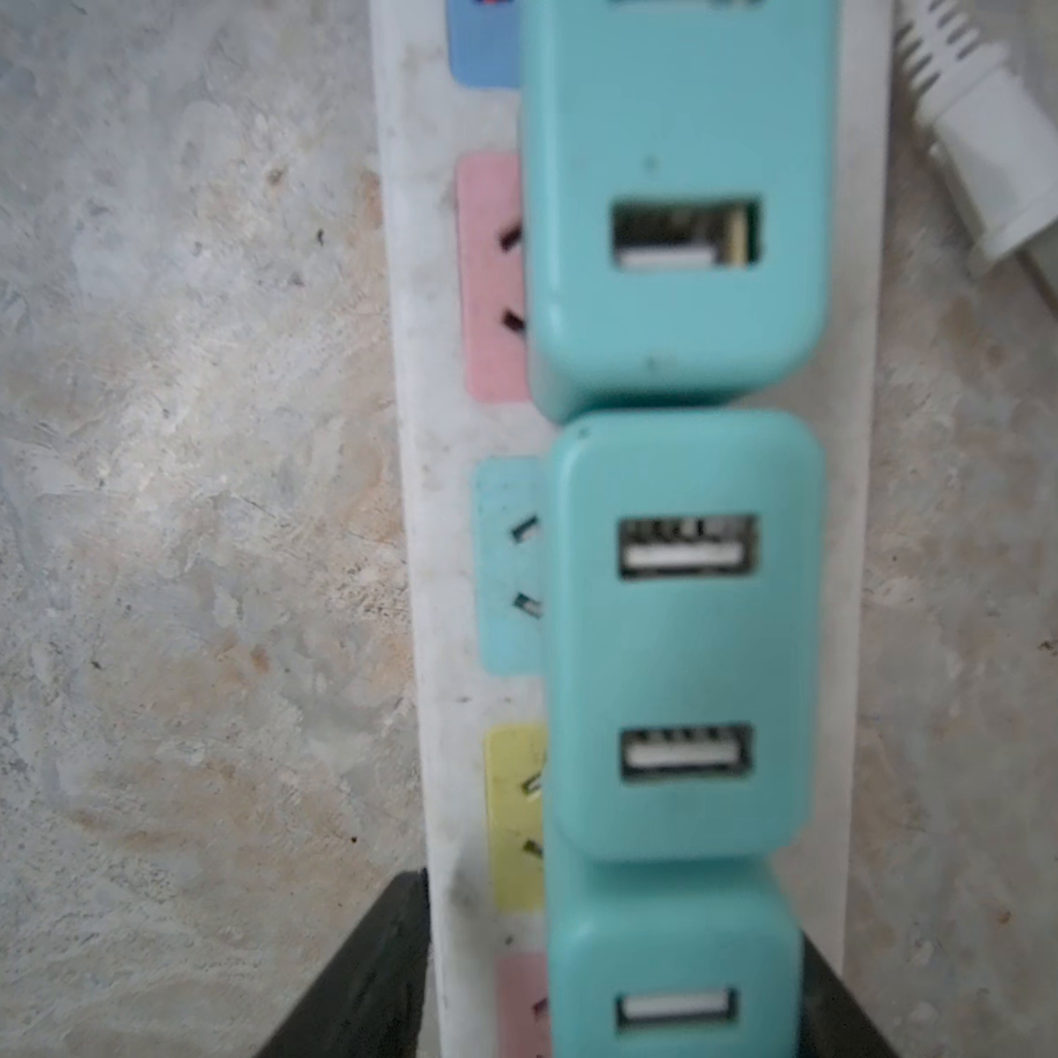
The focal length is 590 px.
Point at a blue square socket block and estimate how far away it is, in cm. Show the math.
Location: (677, 97)
Endpoints: (525, 211), (830, 211)
Size in the image = 830 − 525 = 305 px
Actual size ≈ 2.9 cm
Distance from the camera = focal length × actual size / size in the image = 590 × 2.9 / 305 = 5.6 cm
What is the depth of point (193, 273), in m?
0.126
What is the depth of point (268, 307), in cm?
12.7
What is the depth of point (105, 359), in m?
0.127
